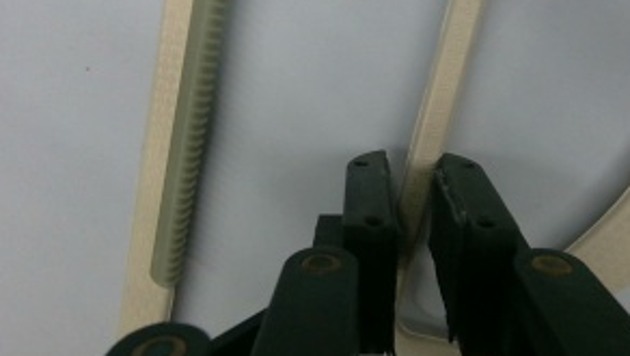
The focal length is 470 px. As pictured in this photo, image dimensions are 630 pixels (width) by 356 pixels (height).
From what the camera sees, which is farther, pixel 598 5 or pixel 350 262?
pixel 598 5

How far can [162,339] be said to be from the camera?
0.186ft

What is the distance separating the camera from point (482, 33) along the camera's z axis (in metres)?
0.10

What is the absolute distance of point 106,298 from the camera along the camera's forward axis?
12.5cm

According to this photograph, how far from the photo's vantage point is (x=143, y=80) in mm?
110

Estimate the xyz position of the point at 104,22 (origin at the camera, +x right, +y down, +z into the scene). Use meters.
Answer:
(-0.046, -0.034, 0.108)

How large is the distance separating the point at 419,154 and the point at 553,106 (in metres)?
0.03

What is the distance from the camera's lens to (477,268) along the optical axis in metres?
0.07

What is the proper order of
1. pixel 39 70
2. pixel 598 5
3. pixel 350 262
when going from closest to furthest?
pixel 350 262 < pixel 598 5 < pixel 39 70

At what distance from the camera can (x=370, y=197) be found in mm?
77

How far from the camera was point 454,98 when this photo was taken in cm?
9.7

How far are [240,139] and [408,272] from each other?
1.88 inches

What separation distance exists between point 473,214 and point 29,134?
0.340ft

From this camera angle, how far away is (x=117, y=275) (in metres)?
0.12

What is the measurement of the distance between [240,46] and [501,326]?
0.08 m

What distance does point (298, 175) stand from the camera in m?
0.11

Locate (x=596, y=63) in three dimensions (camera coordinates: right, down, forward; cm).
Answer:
(6.0, -2.4, 9.2)

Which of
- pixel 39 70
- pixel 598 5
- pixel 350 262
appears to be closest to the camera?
pixel 350 262

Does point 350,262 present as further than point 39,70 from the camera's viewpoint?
No

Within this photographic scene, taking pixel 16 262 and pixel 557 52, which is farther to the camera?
pixel 16 262

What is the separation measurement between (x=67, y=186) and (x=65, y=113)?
0.058 feet

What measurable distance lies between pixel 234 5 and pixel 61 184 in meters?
0.06

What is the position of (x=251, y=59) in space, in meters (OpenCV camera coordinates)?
(-0.014, -0.026, 0.104)
